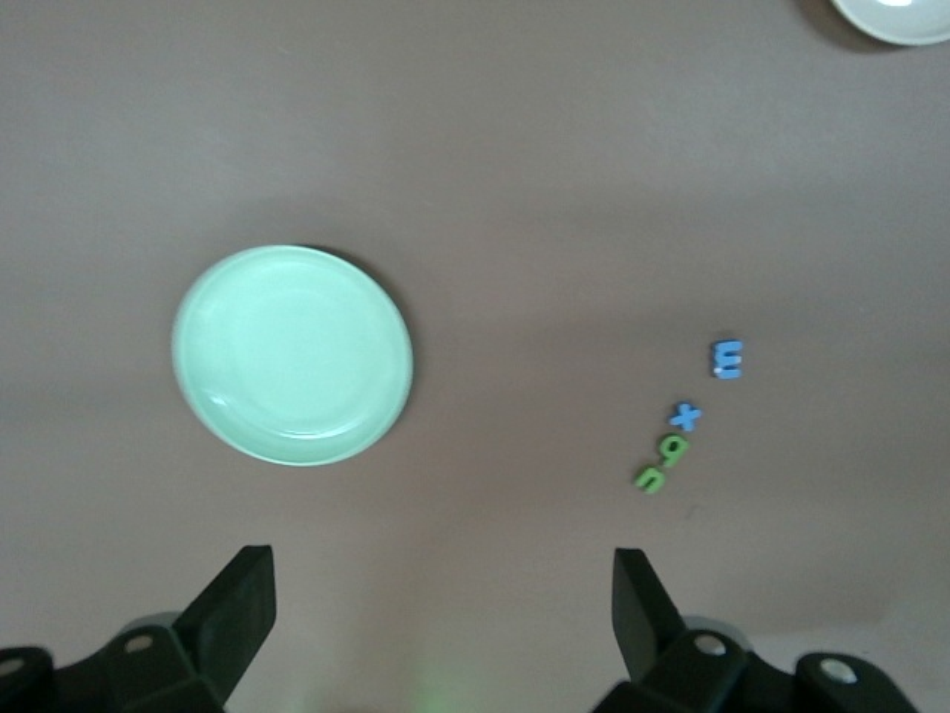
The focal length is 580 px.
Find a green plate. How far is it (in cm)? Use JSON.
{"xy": [291, 349], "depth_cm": 51.9}
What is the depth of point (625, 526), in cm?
60.2
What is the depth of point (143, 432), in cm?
53.8
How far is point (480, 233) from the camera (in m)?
0.50
